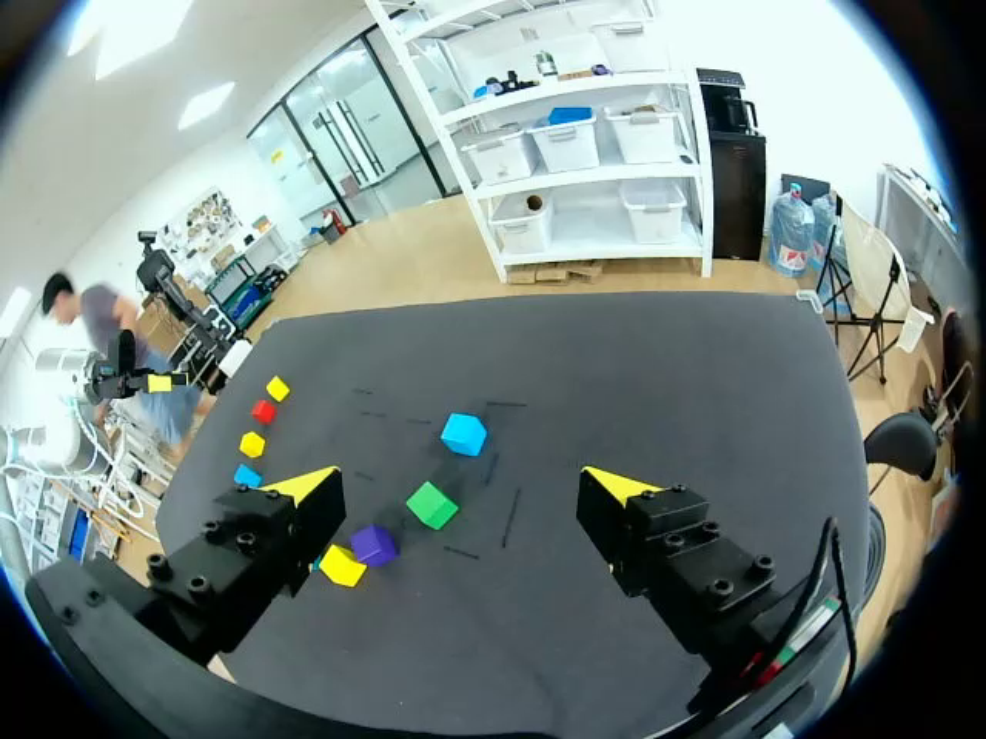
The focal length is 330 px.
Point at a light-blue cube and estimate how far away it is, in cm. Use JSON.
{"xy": [464, 434], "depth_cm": 30.2}
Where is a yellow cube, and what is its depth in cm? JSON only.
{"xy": [341, 565], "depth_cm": 24.3}
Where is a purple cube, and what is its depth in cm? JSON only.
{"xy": [375, 547], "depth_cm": 24.8}
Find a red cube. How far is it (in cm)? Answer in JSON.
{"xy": [265, 411], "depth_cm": 48.6}
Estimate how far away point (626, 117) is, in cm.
90.5
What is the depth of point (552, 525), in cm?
24.0
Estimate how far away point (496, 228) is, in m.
1.59
